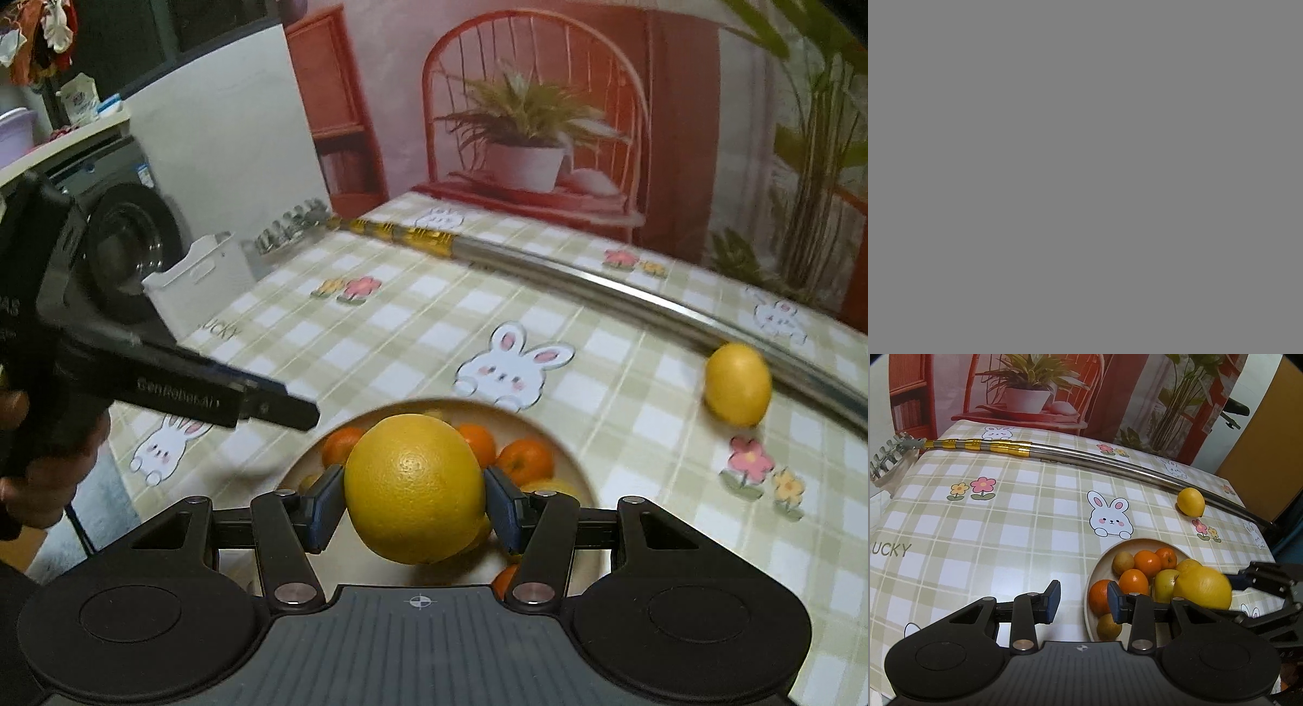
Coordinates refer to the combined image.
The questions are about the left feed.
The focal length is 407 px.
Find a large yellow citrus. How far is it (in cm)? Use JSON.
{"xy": [415, 486], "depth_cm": 11.8}
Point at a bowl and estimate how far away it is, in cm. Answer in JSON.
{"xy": [578, 476], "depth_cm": 23.9}
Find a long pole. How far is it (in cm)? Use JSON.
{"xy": [624, 296], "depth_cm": 36.4}
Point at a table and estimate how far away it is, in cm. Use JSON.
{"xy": [380, 336], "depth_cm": 41.3}
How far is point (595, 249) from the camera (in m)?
0.49
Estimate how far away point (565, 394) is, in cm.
31.8
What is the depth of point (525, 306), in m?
0.41
